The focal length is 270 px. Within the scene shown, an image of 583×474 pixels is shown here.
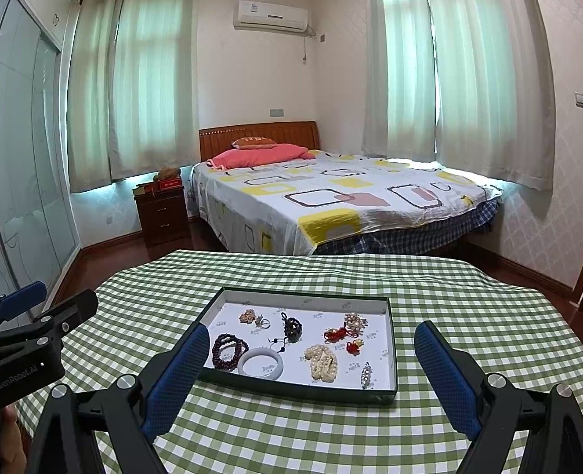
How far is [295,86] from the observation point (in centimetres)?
282.6

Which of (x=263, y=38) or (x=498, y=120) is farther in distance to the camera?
(x=263, y=38)

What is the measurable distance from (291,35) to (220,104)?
1232 mm

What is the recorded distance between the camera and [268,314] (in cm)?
50.1

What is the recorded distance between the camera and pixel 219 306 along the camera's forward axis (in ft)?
1.710

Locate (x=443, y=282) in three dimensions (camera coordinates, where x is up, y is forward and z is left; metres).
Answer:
(-0.104, 0.555, -0.354)

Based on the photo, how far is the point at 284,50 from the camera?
2.612 meters

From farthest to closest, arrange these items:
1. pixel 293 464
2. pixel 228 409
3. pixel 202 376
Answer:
pixel 202 376, pixel 228 409, pixel 293 464

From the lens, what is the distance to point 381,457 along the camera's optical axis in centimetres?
22.2

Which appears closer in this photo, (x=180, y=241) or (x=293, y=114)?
(x=180, y=241)

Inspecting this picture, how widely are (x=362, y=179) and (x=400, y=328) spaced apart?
1087 millimetres

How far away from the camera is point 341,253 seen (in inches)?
34.51

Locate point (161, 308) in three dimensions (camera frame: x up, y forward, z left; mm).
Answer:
(-154, 536, 289)

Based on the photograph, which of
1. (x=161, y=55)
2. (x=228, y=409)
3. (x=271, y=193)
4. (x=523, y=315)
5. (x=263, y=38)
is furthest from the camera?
(x=263, y=38)

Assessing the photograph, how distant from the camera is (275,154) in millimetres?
2386

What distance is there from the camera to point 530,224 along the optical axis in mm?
1204

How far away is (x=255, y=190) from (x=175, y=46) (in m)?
2.102

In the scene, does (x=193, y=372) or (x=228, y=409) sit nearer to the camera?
(x=193, y=372)

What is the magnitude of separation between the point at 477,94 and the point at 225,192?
1.683 meters

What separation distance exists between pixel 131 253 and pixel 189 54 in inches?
76.32

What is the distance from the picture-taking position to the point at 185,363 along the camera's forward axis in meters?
0.087

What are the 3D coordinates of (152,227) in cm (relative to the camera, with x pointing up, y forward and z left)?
(10.0, 219.2, 123.9)

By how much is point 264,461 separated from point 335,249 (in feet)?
2.259
